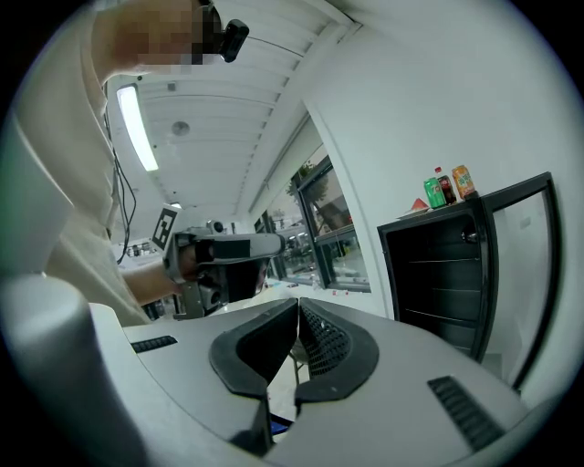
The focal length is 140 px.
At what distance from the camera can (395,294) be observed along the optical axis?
466mm

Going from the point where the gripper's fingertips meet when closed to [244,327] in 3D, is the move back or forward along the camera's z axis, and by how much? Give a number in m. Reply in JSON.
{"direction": "back", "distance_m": 0.040}

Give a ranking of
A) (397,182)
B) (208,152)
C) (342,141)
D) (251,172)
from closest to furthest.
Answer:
1. (397,182)
2. (342,141)
3. (208,152)
4. (251,172)

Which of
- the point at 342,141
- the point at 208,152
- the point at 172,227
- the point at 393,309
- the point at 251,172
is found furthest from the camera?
the point at 251,172

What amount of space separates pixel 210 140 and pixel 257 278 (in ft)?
8.185

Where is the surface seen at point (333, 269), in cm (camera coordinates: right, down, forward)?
(47.6, 48.1, 182.2)

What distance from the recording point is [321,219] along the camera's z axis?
5.831 feet

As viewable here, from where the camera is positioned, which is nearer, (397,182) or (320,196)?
(397,182)

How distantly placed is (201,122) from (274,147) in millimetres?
1135

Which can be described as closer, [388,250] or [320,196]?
[388,250]

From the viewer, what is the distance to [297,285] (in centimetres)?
224.7

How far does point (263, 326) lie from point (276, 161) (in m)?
2.593

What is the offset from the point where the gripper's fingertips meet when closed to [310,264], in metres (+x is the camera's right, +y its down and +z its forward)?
(0.199, 0.440, 2.074)

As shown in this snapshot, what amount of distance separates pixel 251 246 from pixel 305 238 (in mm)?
2004

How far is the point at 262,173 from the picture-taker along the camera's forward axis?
2598 mm

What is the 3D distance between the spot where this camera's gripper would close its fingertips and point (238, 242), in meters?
0.078

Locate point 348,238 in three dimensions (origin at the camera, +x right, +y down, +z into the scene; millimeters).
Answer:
(558, 45, 1503)

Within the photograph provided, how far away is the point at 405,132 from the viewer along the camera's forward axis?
56.3 centimetres

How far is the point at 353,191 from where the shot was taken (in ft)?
3.123

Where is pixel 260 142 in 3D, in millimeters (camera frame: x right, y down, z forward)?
(-662, -1590, 2069)

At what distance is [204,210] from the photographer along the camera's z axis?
11.760ft

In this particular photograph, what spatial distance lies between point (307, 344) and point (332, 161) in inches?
47.69

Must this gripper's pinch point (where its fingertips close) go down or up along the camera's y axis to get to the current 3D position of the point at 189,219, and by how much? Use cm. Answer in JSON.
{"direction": "up", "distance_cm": 7.3}

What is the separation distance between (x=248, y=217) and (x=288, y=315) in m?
4.424

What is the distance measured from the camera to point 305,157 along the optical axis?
65.97 inches

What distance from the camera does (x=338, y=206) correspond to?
60.20 inches
